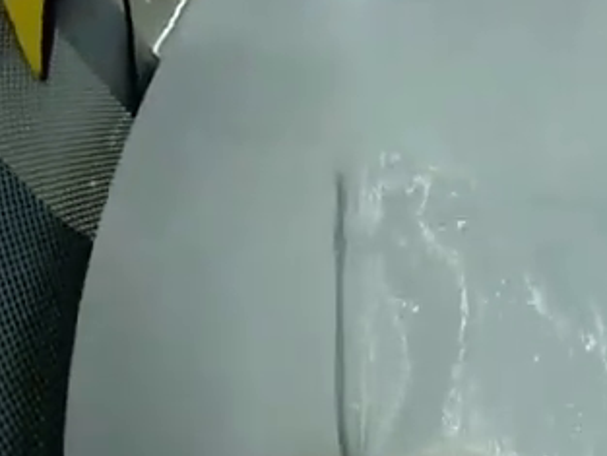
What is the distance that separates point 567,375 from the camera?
0.133 metres

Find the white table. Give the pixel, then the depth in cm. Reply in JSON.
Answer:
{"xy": [512, 26], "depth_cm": 33.4}

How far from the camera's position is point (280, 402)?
0.133 m

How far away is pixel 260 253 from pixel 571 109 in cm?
24.7

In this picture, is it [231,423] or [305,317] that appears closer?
[231,423]

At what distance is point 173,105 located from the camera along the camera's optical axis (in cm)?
23.8

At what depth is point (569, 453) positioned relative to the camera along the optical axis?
0.114 meters

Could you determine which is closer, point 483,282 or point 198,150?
point 483,282

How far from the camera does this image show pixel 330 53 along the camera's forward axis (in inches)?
10.75

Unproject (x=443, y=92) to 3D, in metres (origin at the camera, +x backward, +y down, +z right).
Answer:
(-0.246, -0.090, 0.088)

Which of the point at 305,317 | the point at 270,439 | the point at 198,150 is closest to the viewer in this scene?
the point at 270,439

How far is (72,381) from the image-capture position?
0.137 m

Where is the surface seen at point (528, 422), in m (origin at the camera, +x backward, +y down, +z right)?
(-0.123, 0.071, 0.083)

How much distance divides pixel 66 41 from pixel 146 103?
0.255 feet

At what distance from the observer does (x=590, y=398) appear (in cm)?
12.6

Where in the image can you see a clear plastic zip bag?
(512, 326)

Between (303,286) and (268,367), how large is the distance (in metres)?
0.036

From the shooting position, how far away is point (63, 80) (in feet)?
0.712

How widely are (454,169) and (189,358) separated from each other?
0.156 meters
